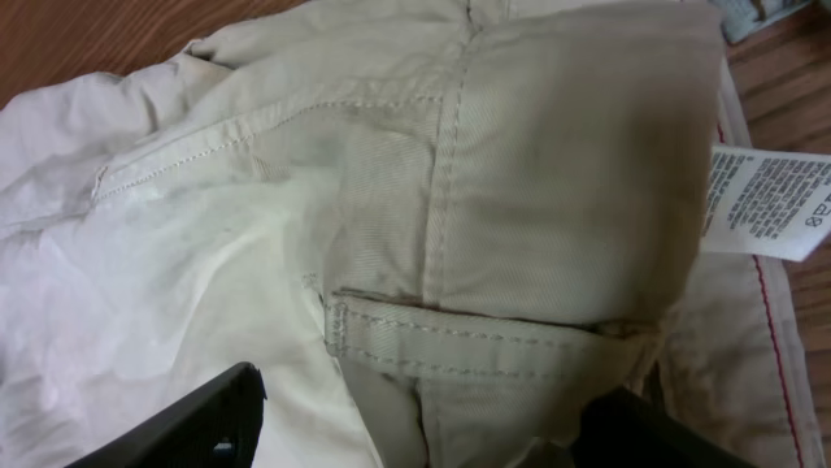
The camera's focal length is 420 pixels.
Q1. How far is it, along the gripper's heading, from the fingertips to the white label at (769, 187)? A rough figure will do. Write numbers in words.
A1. five centimetres

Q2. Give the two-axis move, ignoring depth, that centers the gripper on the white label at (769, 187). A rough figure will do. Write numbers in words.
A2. right: eleven centimetres, up: three centimetres

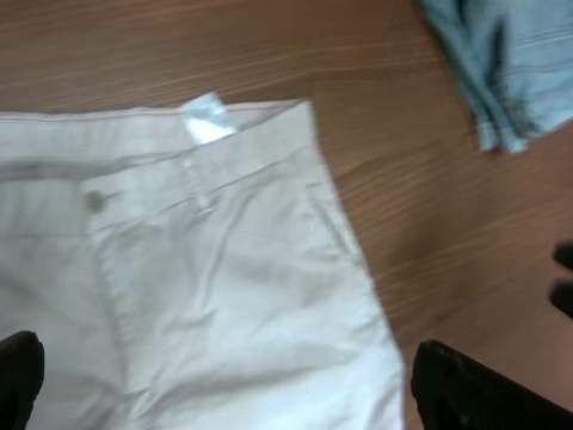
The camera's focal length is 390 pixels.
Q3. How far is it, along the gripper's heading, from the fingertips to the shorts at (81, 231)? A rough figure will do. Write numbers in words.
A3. twenty centimetres

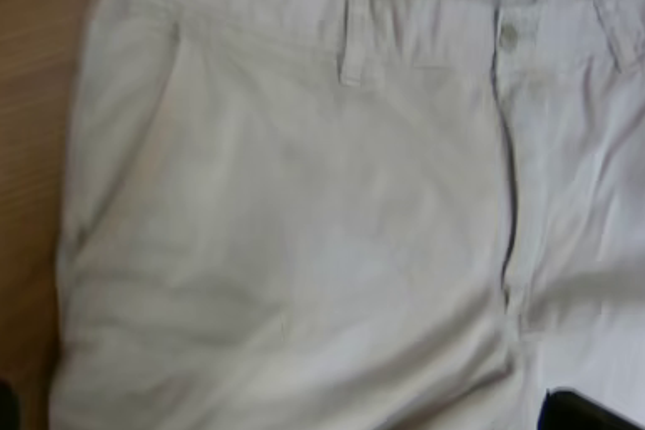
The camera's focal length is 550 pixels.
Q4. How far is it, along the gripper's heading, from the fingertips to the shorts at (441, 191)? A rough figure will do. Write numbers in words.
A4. twenty-four centimetres

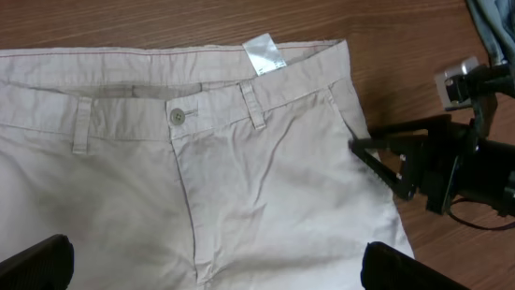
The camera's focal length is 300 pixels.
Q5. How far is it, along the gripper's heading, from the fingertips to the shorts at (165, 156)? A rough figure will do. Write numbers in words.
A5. twenty-one centimetres

